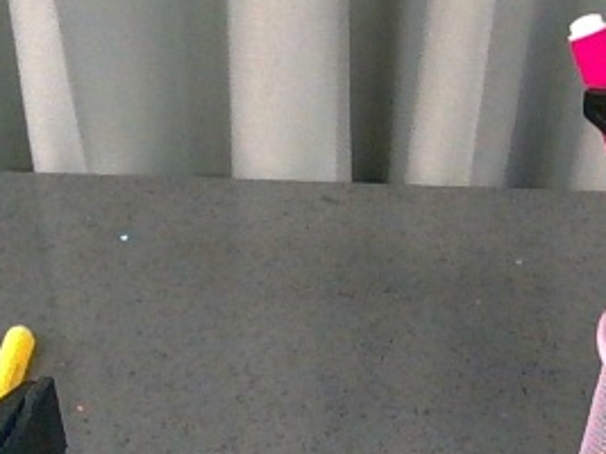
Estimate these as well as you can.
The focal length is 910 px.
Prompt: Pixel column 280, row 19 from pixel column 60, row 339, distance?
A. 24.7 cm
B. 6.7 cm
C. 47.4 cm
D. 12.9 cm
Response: A

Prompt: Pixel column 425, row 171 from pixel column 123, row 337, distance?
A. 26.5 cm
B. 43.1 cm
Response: A

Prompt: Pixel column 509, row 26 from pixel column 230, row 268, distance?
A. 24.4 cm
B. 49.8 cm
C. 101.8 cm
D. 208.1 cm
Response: A

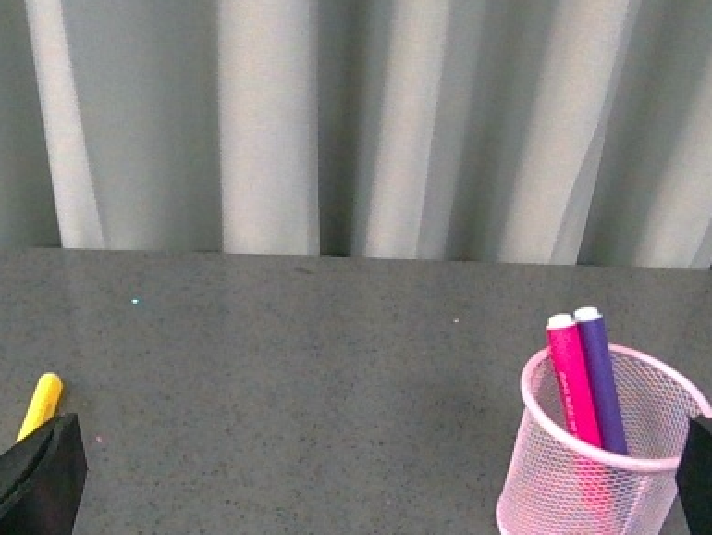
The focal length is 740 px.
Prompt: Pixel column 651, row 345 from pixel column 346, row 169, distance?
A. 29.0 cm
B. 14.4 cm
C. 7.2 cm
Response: A

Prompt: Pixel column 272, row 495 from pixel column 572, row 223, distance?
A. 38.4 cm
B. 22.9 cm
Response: A

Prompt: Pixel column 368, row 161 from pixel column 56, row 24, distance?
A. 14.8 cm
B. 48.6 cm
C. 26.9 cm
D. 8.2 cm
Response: C

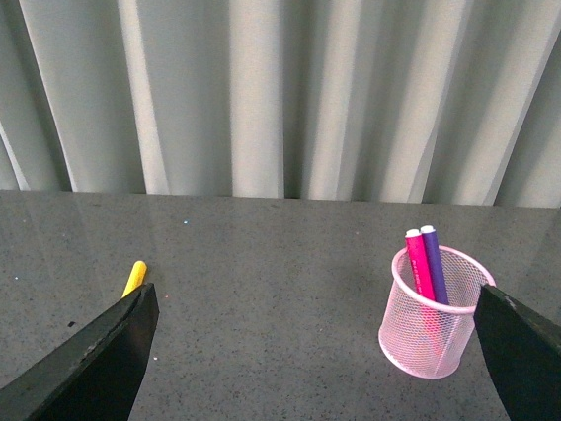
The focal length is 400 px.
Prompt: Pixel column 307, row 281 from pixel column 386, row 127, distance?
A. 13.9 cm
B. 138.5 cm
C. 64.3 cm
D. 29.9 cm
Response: D

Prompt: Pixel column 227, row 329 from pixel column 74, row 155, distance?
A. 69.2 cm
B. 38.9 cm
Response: B

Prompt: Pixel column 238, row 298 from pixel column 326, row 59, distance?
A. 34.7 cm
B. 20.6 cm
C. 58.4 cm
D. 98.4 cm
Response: A

